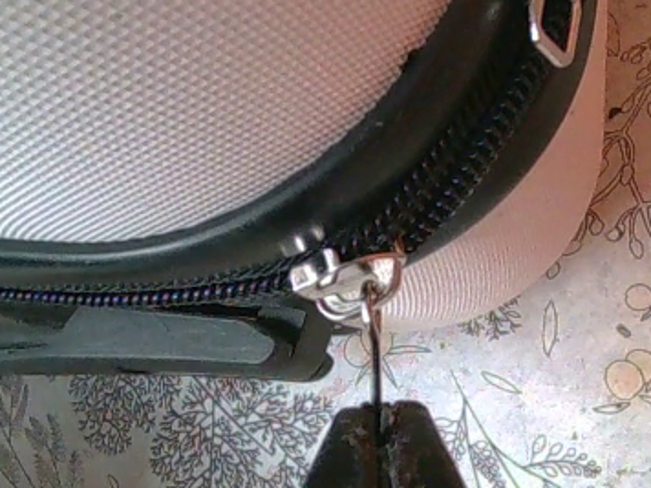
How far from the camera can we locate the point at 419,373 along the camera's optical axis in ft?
0.626

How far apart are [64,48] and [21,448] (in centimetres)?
21.3

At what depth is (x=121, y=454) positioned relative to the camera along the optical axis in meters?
0.225

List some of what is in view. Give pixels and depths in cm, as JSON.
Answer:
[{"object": "silver slider", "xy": [346, 282], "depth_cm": 9.0}]

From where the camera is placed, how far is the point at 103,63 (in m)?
0.065

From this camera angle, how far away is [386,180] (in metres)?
0.086

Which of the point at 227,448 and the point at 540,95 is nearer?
the point at 540,95

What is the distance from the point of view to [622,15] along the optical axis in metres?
0.198

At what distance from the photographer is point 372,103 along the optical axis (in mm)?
81

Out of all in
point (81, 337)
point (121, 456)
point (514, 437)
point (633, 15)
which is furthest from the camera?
point (121, 456)

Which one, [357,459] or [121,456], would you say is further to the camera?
[121,456]

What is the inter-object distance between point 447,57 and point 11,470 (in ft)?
0.724

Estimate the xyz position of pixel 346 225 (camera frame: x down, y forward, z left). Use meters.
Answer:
(-0.002, 0.088, -0.003)

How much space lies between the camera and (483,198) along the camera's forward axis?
0.095m

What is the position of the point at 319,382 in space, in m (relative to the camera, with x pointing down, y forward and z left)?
(0.039, 0.202, 0.002)

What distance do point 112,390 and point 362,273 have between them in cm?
16.7

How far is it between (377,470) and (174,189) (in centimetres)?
3.7

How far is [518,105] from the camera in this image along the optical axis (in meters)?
0.087
